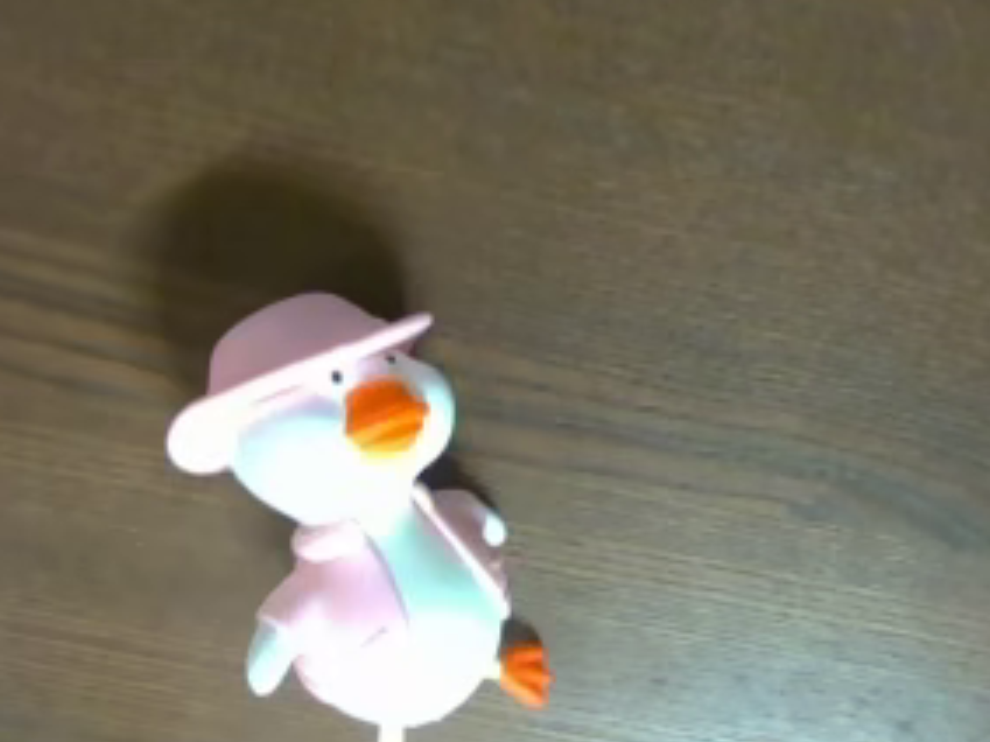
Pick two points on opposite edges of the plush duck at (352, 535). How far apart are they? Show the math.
True size ≈ 10.2 cm
Edge pixels: (274, 307), (417, 724)
Apparent size = √((417 − 274)² + (724 − 307)²) = 441 px
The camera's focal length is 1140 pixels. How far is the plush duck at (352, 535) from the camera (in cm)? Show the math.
Distance from the camera = focal length × true size / apparent size = 1140 × 10.2 / 441 = 26.4 cm
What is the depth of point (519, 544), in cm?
30.7
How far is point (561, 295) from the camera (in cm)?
29.9
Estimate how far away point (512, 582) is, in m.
0.308
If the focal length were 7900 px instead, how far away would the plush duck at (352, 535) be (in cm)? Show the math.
Distance from the camera = focal length × true size / apparent size = 7900 × 10.2 / 441 = 182.7 cm
